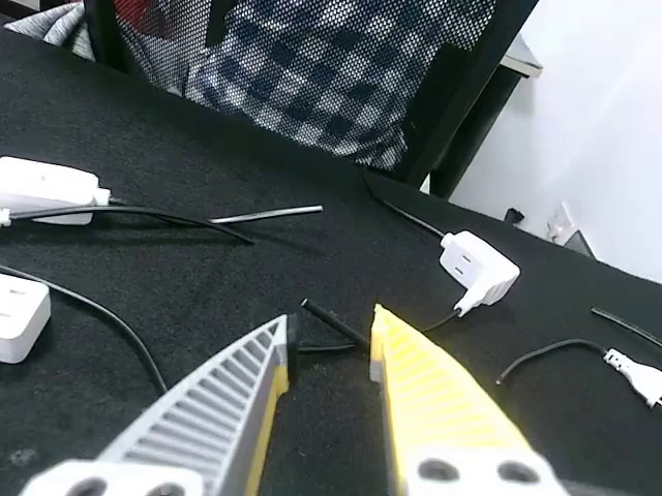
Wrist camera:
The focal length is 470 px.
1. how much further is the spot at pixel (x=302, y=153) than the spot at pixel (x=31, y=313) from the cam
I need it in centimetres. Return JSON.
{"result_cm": 21.4}
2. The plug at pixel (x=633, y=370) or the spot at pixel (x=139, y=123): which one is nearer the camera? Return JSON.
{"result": "plug at pixel (x=633, y=370)"}
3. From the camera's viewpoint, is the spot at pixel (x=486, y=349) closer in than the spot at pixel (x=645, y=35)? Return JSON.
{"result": true}
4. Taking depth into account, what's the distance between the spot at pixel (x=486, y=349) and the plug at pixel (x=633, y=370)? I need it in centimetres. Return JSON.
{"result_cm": 10.4}
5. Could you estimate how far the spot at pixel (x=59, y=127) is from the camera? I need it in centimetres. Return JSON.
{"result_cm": 31.5}
